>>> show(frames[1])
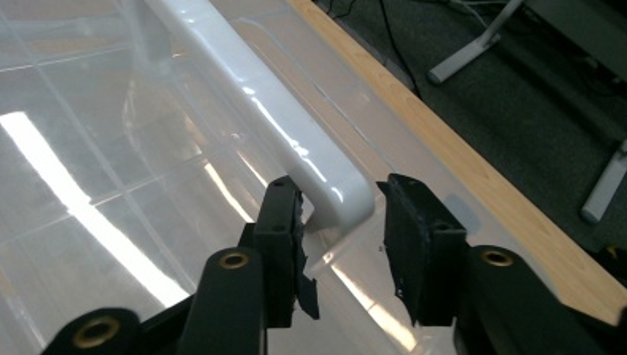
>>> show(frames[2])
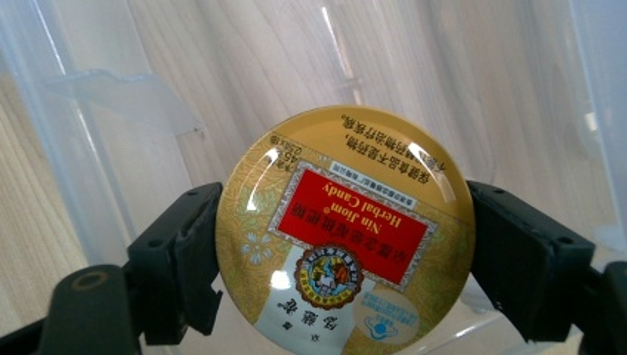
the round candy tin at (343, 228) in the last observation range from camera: 8 cm
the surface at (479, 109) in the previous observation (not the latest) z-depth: 141 cm
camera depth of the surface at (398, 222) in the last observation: 8 cm
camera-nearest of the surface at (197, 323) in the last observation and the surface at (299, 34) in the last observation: The surface at (197, 323) in the last observation
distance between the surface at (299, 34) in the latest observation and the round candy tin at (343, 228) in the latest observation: 13 cm
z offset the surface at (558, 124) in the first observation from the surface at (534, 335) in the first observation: 142 cm
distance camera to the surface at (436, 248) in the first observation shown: 7 cm
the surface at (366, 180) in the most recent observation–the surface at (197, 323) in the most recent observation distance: 5 cm
